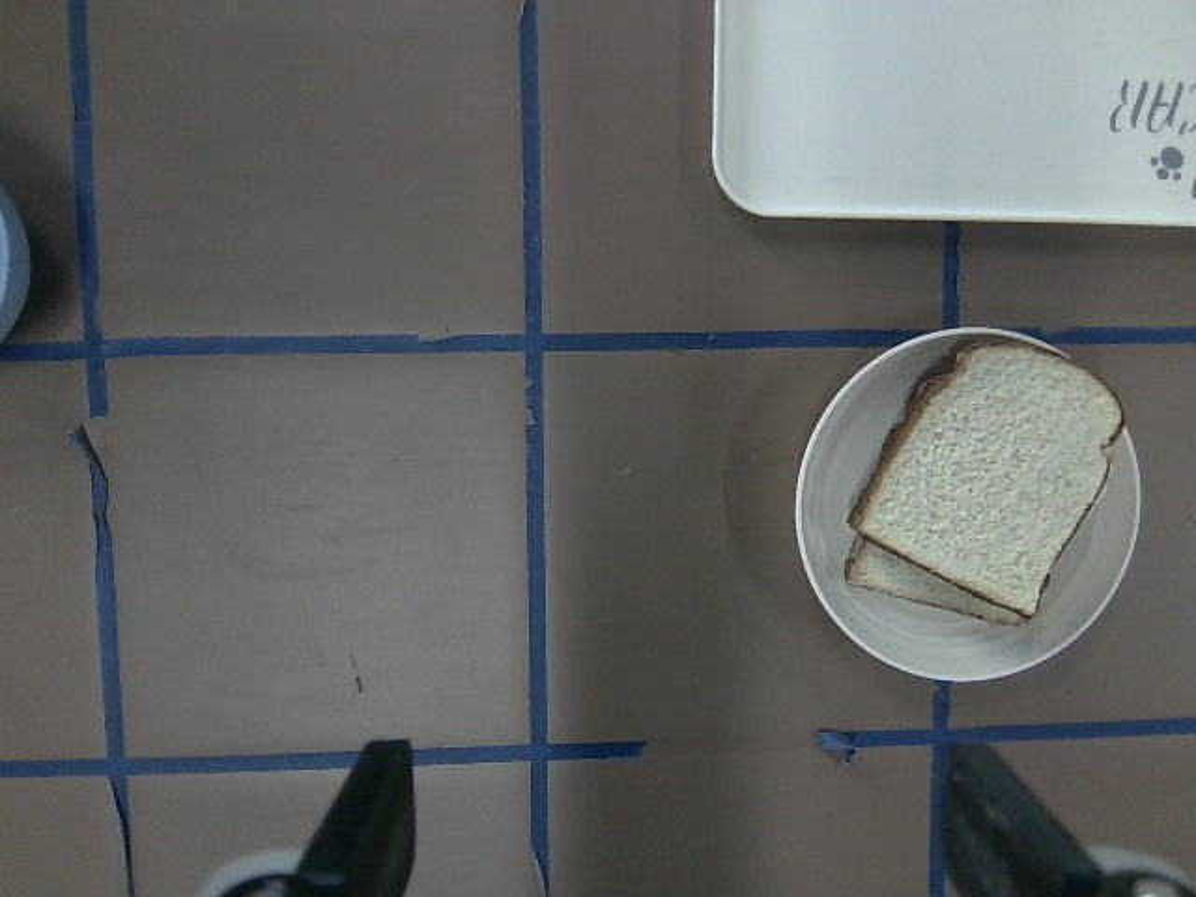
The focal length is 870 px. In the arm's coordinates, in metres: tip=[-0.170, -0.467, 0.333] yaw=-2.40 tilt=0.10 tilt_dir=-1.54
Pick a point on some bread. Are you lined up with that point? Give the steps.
Bread: at (991, 471)
Spot straight below the gripper: (590, 533)
Offset right in the picture: about 0.214 m
Offset up in the picture: about 0.033 m
Picture right, in the arm's axes = (cos(yaw), sin(yaw)) = (cos(-2.40), sin(-2.40)) = (-0.737, -0.675)
Picture up, in the arm's axes = (-sin(yaw), cos(yaw)) = (0.675, -0.737)
Move = offset right * picture right + offset up * picture up = 0.214 * (-0.737, -0.675) + 0.033 * (0.675, -0.737) = (-0.135, -0.169) m
Target = tip + move = (-0.170, -0.467) + (-0.135, -0.169) = (-0.305, -0.636) m
Length of the move = sqrt((-0.135)^2 + (-0.169)^2) = 0.216 m
Lined up (within 0.02 m)? 0.216 >= 0.02, so no
